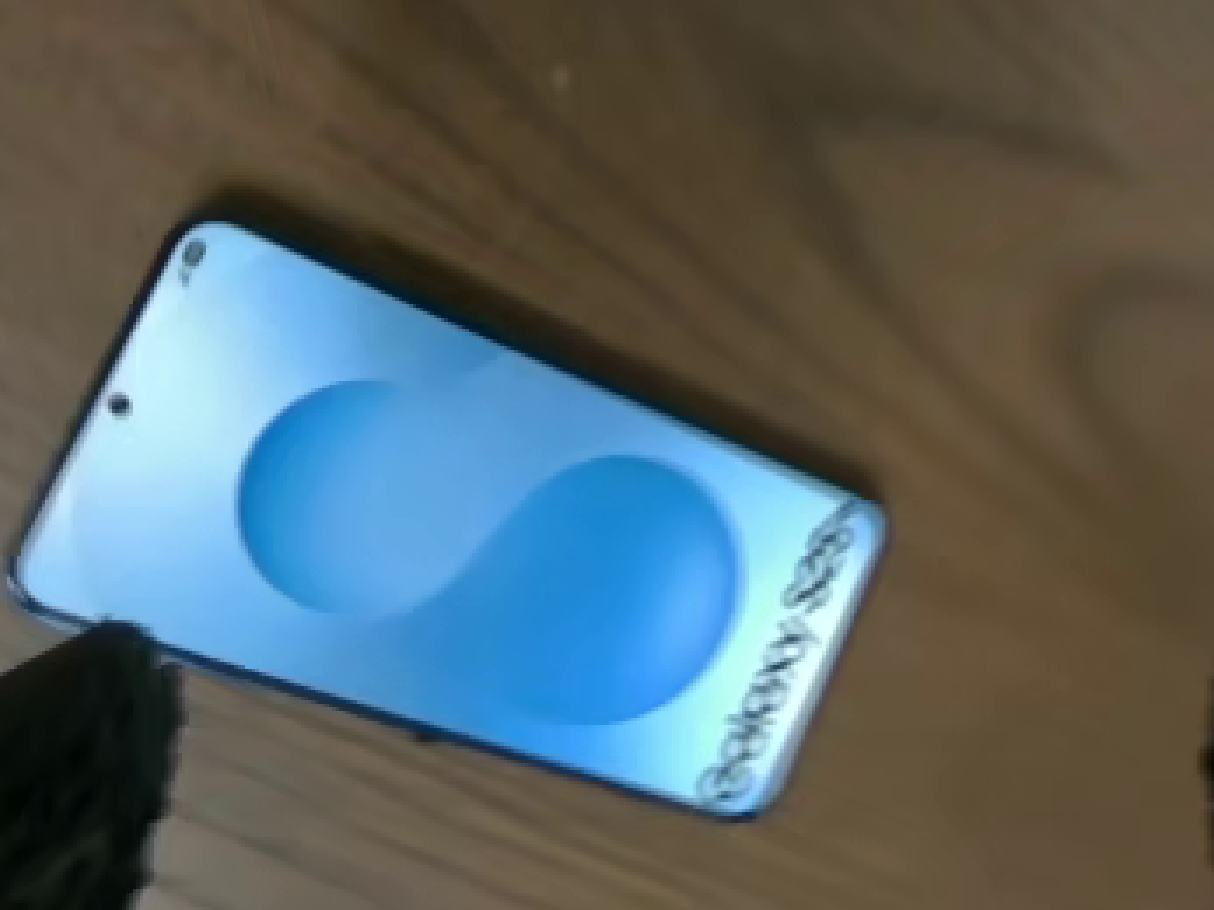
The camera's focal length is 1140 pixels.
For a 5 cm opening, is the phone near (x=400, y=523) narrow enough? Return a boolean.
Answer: False
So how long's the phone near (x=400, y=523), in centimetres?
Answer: 15.4 cm.
